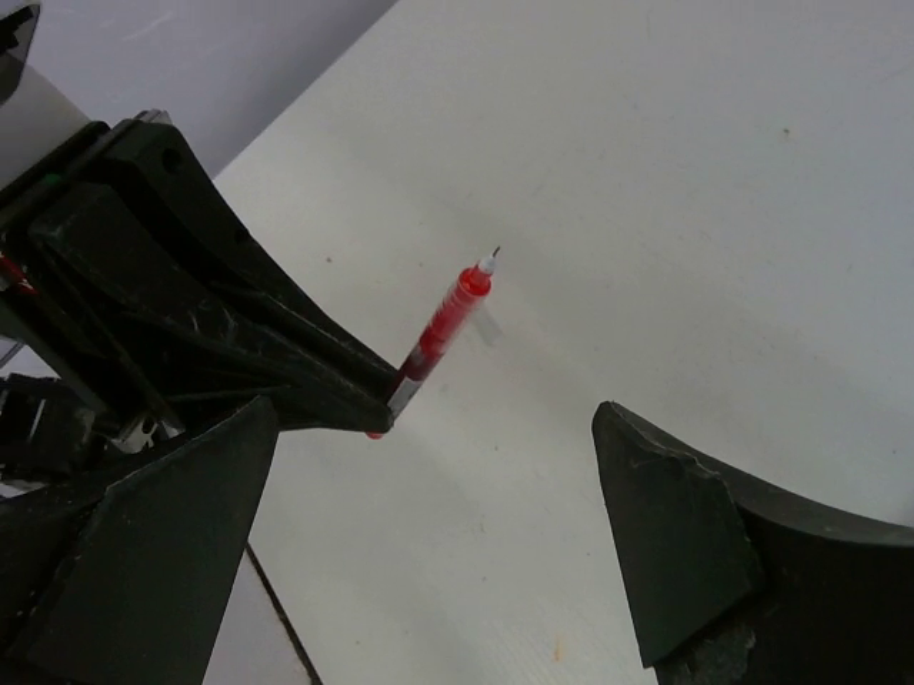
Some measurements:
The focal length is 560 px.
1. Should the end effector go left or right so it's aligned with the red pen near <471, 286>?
Right
